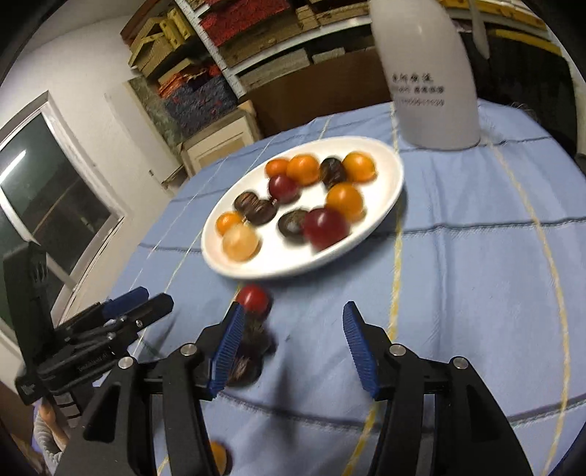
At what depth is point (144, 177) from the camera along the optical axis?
116.9cm

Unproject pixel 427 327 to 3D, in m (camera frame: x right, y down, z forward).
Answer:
(0.092, 0.054, 0.129)

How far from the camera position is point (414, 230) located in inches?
7.37

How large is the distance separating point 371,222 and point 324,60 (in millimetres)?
1032

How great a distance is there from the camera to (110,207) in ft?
3.424

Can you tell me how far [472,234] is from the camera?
0.153m

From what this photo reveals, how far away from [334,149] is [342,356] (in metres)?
0.280

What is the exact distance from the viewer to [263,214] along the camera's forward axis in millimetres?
272

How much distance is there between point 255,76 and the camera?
93.1 cm

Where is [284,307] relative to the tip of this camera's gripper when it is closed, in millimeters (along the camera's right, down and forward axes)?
(-10, 15, 66)

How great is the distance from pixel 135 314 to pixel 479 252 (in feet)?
0.910

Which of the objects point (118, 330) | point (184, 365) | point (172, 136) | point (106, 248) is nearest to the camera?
point (184, 365)

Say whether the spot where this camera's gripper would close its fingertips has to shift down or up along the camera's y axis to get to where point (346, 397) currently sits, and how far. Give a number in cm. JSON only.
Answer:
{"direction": "down", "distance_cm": 6.1}

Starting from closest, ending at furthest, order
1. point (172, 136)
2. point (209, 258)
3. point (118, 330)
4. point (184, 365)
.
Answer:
point (184, 365) < point (118, 330) < point (209, 258) < point (172, 136)

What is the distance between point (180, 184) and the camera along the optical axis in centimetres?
140.5

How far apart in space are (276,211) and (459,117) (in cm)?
28.2

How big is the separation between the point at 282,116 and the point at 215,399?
118.8 centimetres

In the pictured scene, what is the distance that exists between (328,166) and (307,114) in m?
0.937

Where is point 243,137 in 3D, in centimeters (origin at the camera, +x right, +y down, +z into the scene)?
(-28.2, -62.2, 111.8)

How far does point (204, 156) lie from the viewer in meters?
1.277

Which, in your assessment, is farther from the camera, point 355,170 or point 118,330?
point 355,170

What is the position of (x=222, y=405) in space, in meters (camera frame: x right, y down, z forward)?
(-0.061, 0.132, 0.150)

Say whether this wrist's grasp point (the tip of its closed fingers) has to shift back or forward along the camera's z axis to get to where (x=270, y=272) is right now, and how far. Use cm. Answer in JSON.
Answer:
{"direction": "forward", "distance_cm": 4.5}

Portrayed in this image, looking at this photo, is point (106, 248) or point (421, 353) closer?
point (421, 353)

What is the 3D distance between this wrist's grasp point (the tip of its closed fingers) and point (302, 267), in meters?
0.044

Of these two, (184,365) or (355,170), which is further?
(355,170)

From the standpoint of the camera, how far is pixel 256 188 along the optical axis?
34.7cm
